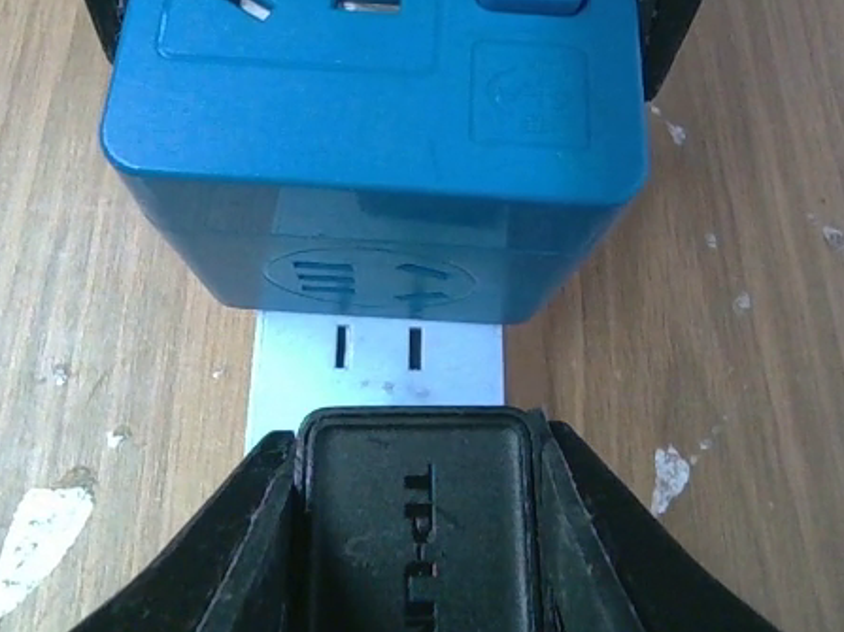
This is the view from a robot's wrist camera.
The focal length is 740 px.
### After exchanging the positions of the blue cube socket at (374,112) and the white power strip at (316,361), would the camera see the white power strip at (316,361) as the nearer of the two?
yes

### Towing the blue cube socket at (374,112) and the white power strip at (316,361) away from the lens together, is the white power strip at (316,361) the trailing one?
no

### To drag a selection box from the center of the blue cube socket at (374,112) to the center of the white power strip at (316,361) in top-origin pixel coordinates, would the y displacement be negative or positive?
positive

